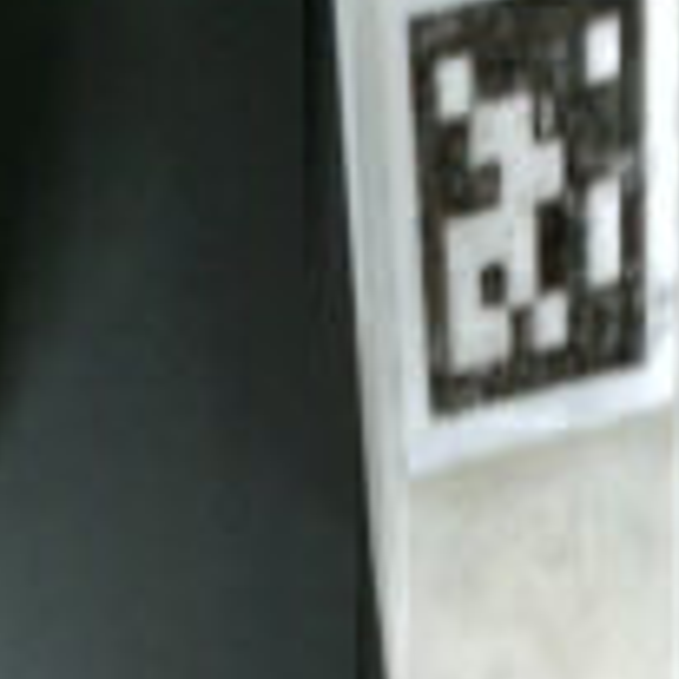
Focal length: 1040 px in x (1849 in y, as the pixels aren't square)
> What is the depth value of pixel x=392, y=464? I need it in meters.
0.091 meters
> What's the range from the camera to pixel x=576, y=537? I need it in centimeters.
9.3 centimeters
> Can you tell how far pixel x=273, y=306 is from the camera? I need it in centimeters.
11.9 centimeters
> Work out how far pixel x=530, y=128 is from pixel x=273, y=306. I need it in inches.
1.6 inches
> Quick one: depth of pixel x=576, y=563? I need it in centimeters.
9.3 centimeters
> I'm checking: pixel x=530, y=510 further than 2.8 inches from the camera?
Yes
